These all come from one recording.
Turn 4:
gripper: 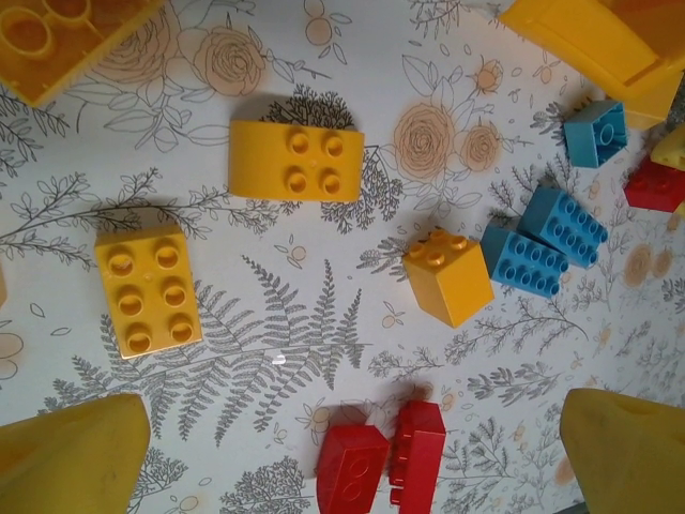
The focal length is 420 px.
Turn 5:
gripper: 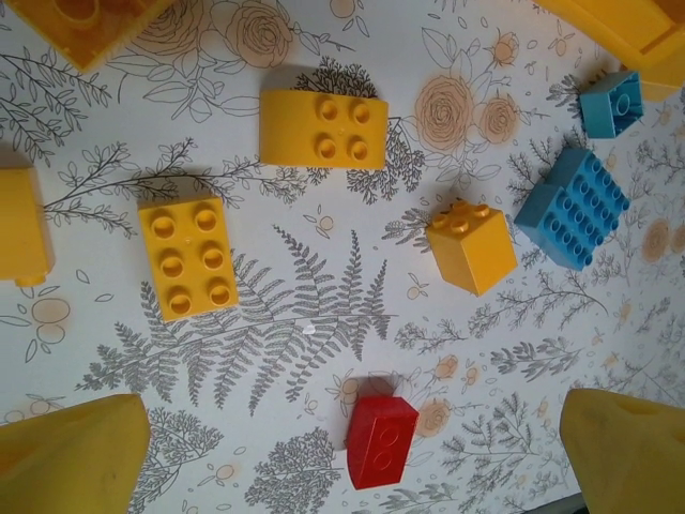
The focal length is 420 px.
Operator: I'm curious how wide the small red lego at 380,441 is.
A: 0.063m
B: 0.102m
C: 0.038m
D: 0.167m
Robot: C
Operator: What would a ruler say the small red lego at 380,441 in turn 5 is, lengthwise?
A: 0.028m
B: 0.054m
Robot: B
